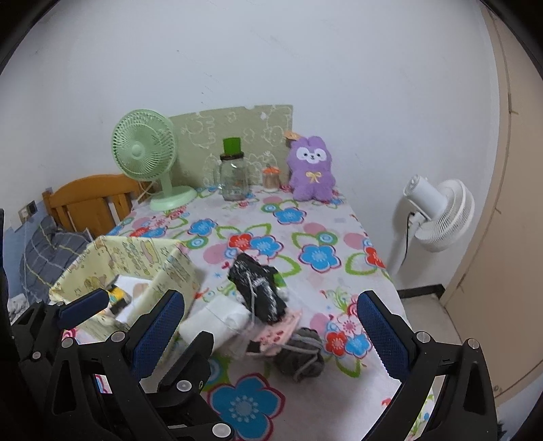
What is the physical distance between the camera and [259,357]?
22.6 cm

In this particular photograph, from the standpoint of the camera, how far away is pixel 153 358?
7.2 centimetres

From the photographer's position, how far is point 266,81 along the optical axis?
547mm

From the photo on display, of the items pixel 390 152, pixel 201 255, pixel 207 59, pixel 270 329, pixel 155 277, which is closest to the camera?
pixel 155 277

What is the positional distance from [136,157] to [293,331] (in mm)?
557

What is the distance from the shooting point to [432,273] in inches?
38.41

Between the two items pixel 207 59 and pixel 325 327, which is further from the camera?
pixel 207 59

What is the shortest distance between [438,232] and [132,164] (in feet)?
3.140

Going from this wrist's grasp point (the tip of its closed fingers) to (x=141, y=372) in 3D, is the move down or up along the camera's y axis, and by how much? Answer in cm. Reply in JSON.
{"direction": "down", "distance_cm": 2.2}

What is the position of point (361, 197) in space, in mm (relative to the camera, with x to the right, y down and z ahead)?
(354, -135, 748)

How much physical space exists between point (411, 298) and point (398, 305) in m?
1.139

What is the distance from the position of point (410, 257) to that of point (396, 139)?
2.054ft

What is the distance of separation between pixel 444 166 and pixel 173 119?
3.629 feet

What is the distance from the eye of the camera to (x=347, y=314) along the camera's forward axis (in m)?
0.273

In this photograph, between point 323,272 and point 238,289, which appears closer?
point 238,289

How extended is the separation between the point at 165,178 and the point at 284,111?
0.448m

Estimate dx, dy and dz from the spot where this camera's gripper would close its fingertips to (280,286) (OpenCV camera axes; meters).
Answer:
(0.015, 0.042, 0.170)

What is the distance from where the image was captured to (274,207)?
0.577 metres

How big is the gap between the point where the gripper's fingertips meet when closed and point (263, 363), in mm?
153

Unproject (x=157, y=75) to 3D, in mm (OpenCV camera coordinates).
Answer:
(-405, -564, 512)

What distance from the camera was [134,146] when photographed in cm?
43.9

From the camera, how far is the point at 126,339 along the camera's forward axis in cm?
6.4

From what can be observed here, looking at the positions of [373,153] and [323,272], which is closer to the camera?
[323,272]

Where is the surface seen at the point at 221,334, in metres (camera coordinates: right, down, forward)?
(-0.056, 0.117, 0.215)

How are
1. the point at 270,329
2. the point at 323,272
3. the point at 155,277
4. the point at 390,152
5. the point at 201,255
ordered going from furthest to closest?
1. the point at 390,152
2. the point at 201,255
3. the point at 323,272
4. the point at 270,329
5. the point at 155,277

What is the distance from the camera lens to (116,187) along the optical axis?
711 mm

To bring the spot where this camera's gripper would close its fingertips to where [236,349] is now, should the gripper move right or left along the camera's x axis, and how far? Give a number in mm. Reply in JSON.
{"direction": "left", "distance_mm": 40}
